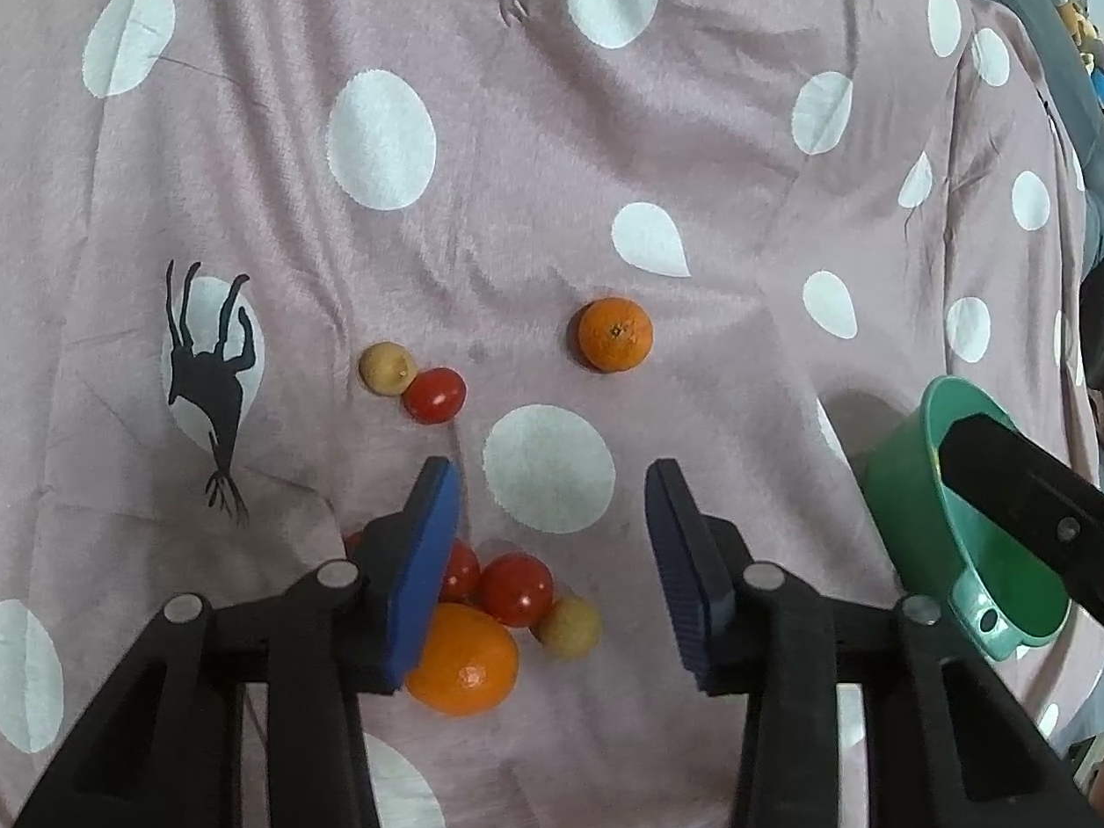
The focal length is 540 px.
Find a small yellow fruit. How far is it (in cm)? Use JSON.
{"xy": [385, 367], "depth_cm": 24.3}
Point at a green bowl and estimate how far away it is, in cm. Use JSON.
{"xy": [952, 554], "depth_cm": 20.5}
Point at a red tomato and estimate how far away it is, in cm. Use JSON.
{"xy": [517, 585], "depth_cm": 19.4}
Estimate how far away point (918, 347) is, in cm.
46.2
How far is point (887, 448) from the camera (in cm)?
29.5
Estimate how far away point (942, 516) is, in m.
0.217
